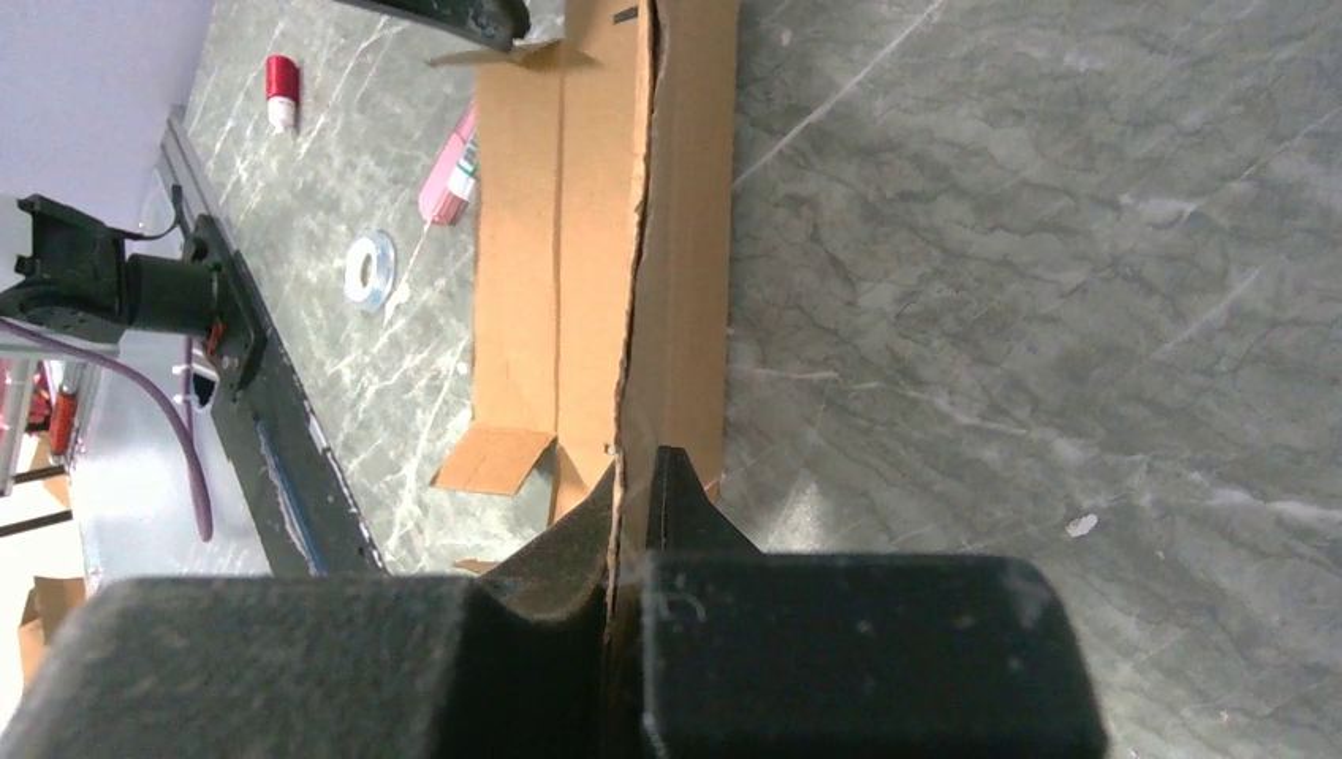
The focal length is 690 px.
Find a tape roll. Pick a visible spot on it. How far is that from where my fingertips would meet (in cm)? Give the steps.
Where the fingertips would meet: pixel (656, 462), depth ≈ 14.9 cm
Tape roll: pixel (371, 260), depth ≈ 42.8 cm
Forward = object depth − fingertip depth = 42.8 − 14.9 = 27.9 cm
Right of the fingertips ≈ -19.0 cm
Down from the fingertips ≈ -9.1 cm
Straight-line distance = √(forward² + right² + down²) = √(27.9² + (-19.0)² + (-9.1)²) = 35.0 cm
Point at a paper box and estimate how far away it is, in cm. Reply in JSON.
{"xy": [608, 106], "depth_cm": 27.8}
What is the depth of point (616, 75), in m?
0.275
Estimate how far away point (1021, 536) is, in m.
0.189
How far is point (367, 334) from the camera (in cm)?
43.1
